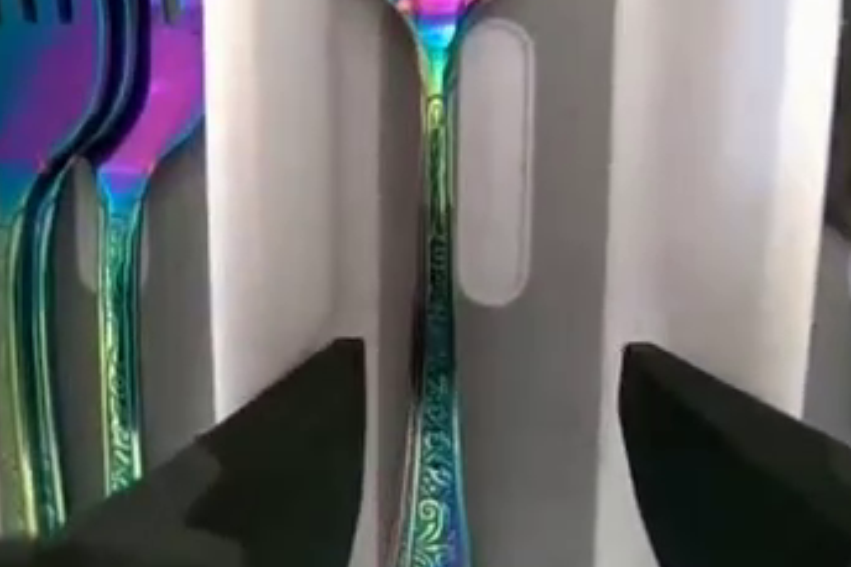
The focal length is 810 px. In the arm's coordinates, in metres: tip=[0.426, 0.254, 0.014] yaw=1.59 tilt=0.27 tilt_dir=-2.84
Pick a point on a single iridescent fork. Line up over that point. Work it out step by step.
Single iridescent fork: pixel (434, 169)
Where the gripper would land: (503, 359)
Offset right in the image ≈ -0.010 m
Offset up in the image ≈ 0.027 m
Image right, in the arm's axes = (cos(yaw), sin(yaw)) = (cos(1.59), sin(1.59)) = (-0.019, 1.000)
Image up, in the arm's axes = (-sin(yaw), cos(yaw)) = (-1.000, -0.019)
Move = offset right × image right + offset up × image up = -0.010 × (-0.019, 1.000) + 0.027 × (-1.000, -0.019) = (-0.027, -0.011) m
Target = tip + move = (0.426, 0.254) + (-0.027, -0.011) = (0.399, 0.243) m
Length of the move = √((-0.027)² + (-0.011)²) = 0.029 m
Lined up to begin with (within 0.02 m)? 0.029 ≥ 0.02, so no
